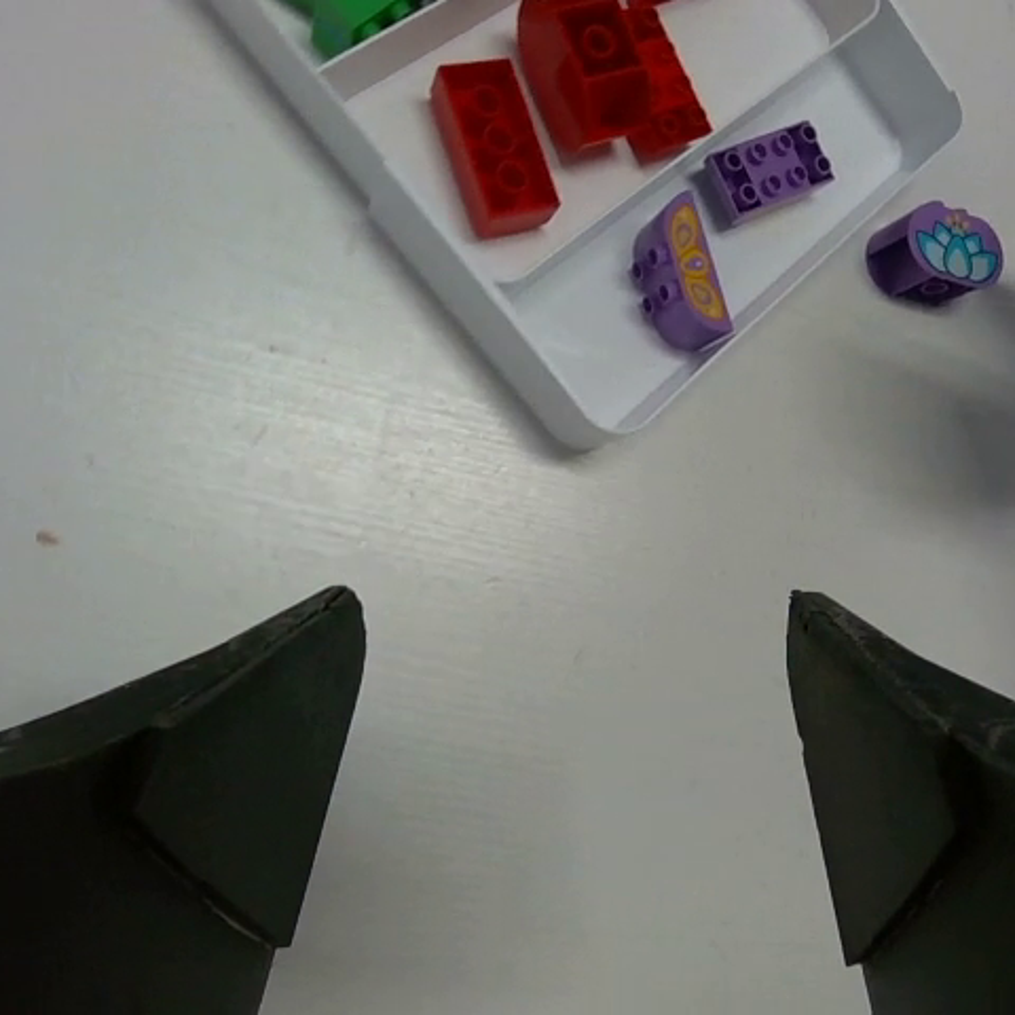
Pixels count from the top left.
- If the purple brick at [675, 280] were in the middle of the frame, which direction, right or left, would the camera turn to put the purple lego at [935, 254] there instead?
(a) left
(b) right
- b
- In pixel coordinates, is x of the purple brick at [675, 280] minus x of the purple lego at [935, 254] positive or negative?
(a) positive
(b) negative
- b
